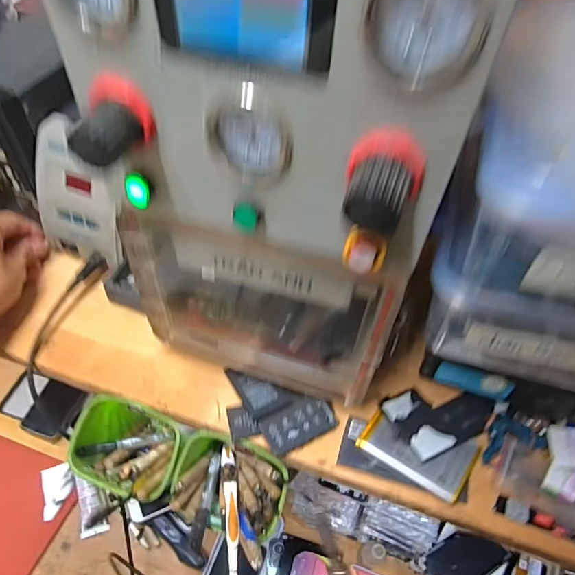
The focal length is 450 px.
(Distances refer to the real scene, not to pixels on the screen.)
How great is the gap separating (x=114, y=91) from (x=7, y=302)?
0.28 m

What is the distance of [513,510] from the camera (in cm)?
35.0

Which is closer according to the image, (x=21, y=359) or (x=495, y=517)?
(x=495, y=517)

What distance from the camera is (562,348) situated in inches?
11.85

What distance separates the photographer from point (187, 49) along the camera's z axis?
226mm

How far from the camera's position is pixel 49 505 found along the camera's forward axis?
0.66 meters

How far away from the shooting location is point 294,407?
1.313ft

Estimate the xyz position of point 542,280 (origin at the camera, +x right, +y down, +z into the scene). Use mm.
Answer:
(132, 0, 247)

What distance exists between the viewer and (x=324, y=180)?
24.7 centimetres

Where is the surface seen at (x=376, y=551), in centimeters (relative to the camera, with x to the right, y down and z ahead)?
(12.5, 37.1, 58.5)

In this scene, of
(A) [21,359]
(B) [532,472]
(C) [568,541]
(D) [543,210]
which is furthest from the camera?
(A) [21,359]

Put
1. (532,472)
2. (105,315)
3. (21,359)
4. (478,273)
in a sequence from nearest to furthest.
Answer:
1. (478,273)
2. (532,472)
3. (21,359)
4. (105,315)

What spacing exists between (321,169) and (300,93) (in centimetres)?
3.6

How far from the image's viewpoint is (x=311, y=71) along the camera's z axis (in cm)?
21.6

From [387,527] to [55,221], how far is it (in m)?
0.58

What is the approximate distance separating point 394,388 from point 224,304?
236mm

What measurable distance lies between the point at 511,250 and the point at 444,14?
11.5cm

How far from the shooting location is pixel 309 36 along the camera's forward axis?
0.682 ft

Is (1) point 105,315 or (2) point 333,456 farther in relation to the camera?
(1) point 105,315

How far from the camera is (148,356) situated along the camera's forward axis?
0.45m

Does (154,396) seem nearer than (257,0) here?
No

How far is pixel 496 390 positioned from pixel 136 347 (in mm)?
342

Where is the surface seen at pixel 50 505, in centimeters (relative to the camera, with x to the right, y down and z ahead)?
(-38.0, 35.0, 65.7)
